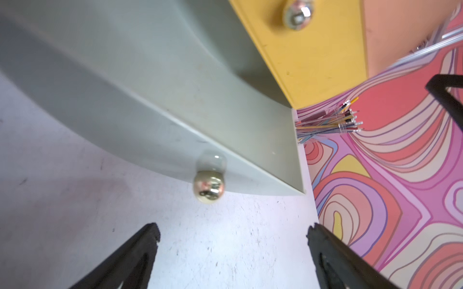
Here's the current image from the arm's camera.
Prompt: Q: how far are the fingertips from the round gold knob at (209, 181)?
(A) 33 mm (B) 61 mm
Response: A

